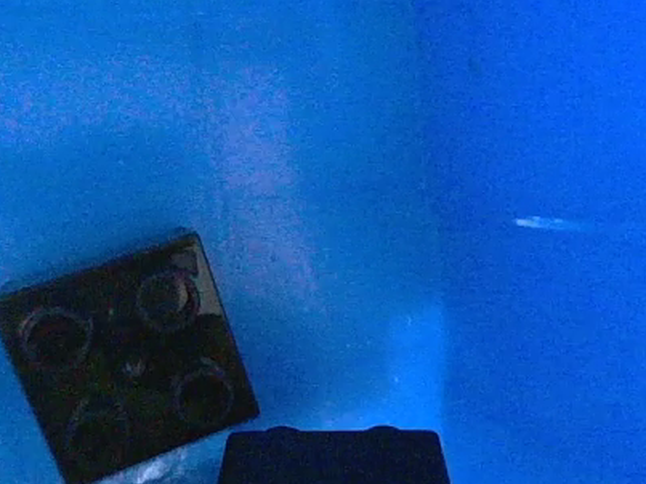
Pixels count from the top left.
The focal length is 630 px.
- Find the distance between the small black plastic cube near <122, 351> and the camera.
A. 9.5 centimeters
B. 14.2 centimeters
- A.
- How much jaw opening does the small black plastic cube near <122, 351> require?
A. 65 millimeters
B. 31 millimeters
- B.
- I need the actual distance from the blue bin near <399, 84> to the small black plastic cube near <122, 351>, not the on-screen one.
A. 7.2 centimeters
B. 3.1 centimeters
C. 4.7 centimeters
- A.
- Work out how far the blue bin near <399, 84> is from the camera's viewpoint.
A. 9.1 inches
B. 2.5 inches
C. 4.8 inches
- C.
